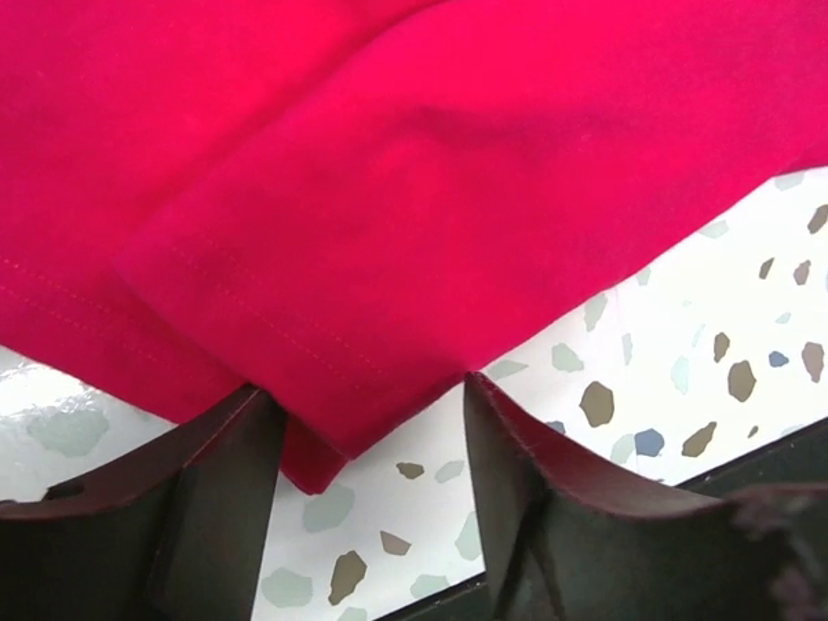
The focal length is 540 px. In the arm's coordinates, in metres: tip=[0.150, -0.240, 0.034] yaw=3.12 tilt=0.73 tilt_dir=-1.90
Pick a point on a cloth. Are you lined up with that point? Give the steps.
Cloth: pixel (316, 181)
Spot straight below the gripper: (368, 378)
Offset right in the image ≈ -0.014 m
Offset up in the image ≈ 0.055 m
Image right, in the arm's axes = (cos(yaw), sin(yaw)) = (cos(3.12), sin(3.12)) = (-1.000, 0.022)
Image up, in the arm's axes = (-sin(yaw), cos(yaw)) = (-0.022, -1.000)
Move = offset right * image right + offset up * image up = -0.014 * (-1.000, 0.022) + 0.055 * (-0.022, -1.000) = (0.013, -0.055) m
New position = tip + move = (0.150, -0.240) + (0.013, -0.055) = (0.163, -0.295) m
Length of the move = sqrt(0.013^2 + (-0.055)^2) = 0.057 m
Lined up (within 0.02 m)? 0.057 >= 0.02, so no
